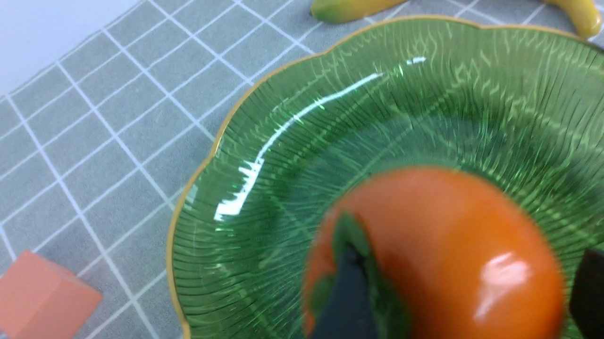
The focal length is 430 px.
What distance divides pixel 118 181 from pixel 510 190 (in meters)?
0.25

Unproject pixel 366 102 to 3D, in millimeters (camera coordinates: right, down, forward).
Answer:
(39, -46, 269)

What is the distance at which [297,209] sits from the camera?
25.3cm

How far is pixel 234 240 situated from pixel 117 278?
0.08m

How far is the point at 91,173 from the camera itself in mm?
306

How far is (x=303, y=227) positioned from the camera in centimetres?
24.6

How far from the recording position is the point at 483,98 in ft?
0.82

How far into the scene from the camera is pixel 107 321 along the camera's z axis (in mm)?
243

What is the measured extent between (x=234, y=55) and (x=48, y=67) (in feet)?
0.57

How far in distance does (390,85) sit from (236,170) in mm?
109

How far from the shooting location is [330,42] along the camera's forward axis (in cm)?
33.0

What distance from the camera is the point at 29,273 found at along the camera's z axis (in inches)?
9.06

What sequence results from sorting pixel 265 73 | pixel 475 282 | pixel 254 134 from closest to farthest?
pixel 475 282, pixel 254 134, pixel 265 73

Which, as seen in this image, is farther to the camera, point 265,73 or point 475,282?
point 265,73

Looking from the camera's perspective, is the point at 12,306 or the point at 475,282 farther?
the point at 12,306

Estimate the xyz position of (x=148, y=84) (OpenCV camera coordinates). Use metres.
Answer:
(-0.126, -0.073, 0.345)

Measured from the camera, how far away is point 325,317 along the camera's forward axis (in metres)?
0.08

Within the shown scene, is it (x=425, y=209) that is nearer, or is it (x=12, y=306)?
(x=425, y=209)

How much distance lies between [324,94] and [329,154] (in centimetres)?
3.7

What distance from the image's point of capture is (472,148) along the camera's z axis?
249 mm

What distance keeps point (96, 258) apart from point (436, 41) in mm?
243

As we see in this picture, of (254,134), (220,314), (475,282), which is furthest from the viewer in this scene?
(254,134)

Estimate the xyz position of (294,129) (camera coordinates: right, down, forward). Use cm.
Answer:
(-0.7, -2.8, 26.3)
